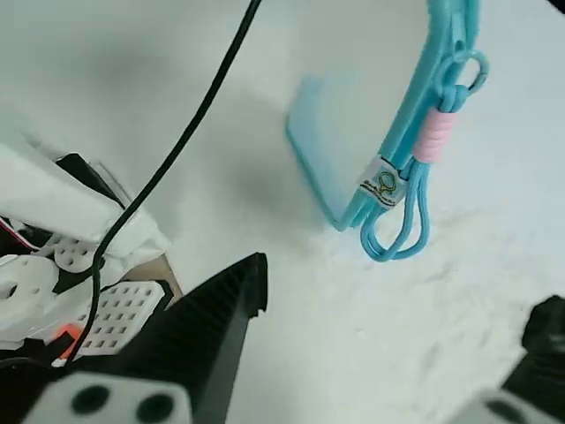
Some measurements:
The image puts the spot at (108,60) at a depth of thirty-nine centimetres.
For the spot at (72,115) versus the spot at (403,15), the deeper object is the spot at (403,15).
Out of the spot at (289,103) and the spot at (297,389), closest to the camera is the spot at (297,389).
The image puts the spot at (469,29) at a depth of nineteen centimetres.
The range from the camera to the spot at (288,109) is thirty-seven centimetres.
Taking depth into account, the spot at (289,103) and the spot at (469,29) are twenty centimetres apart.
